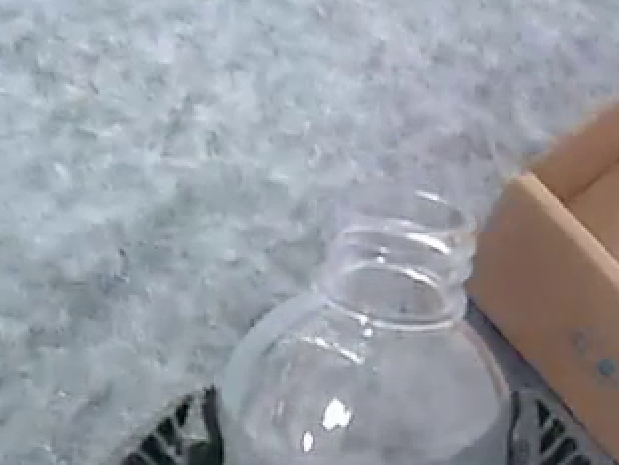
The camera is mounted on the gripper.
**Question:** depth of the spot at pixel (28, 388)
(Unit: cm)
**Answer:** 22.2 cm

**Question:** Compute the depth of the spot at pixel (508, 114) in camera coordinates. (Unit: cm)
**Answer:** 28.6 cm

**Question:** Report the depth value at the spot at pixel (578, 60). (Unit: cm)
**Answer:** 30.3 cm

**Question:** Need depth of the spot at pixel (160, 216) from the camera. (Unit: cm)
**Answer:** 25.0 cm

**Question:** the depth at the spot at pixel (434, 184), in cm?
**Answer:** 26.8 cm

**Question:** Tell me the distance from the viewpoint to the spot at pixel (126, 274). (Unit: cm)
**Answer:** 24.0 cm

**Question:** Depth reading at the spot at pixel (238, 204), in cm?
**Answer:** 25.5 cm

